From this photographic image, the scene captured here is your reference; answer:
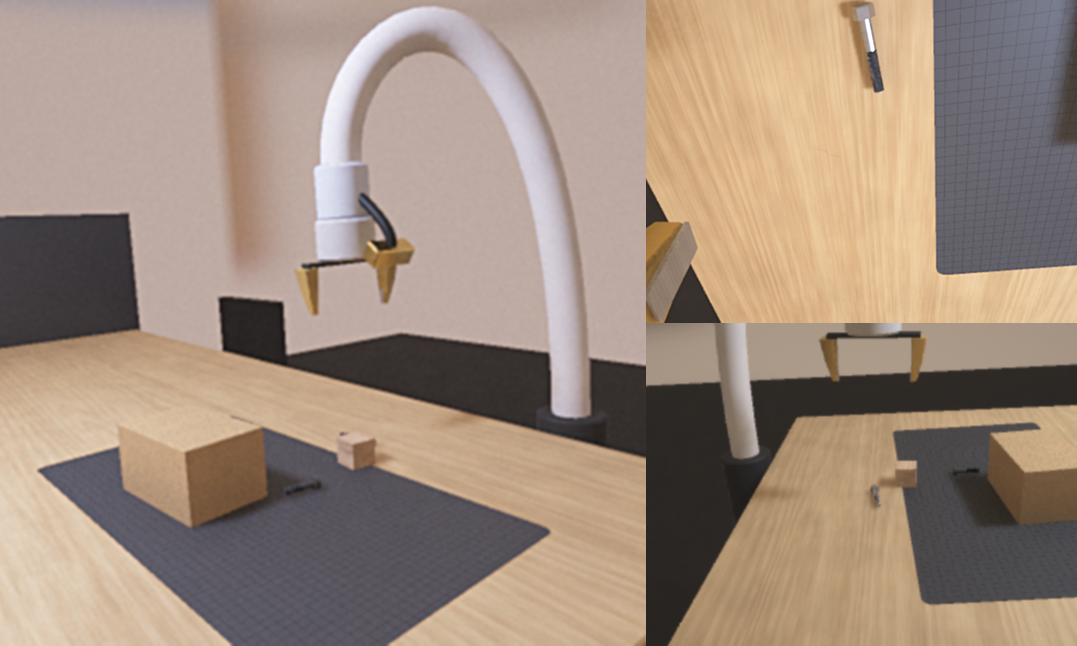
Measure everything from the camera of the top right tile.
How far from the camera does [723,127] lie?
10.64 inches

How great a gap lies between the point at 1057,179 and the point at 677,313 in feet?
7.162

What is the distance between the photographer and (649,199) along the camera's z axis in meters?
1.459

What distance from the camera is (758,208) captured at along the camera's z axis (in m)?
0.317

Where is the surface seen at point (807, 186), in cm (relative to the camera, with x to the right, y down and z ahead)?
(-4.7, 2.2, 30.2)

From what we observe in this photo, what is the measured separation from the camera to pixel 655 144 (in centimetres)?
27.9

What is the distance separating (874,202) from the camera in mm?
312

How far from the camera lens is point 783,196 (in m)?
0.309

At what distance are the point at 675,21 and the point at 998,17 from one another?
0.687 ft

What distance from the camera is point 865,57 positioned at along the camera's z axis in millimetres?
240

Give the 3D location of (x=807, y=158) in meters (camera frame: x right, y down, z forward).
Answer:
(-0.045, -0.002, 0.286)

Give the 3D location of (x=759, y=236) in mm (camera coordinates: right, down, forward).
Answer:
(-99, 74, 337)

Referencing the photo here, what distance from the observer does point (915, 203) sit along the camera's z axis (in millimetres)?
312

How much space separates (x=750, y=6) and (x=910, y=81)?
0.384 ft

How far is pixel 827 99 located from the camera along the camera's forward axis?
0.257 m

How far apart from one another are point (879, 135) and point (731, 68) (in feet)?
0.389

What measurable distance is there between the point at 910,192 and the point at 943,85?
9.9cm
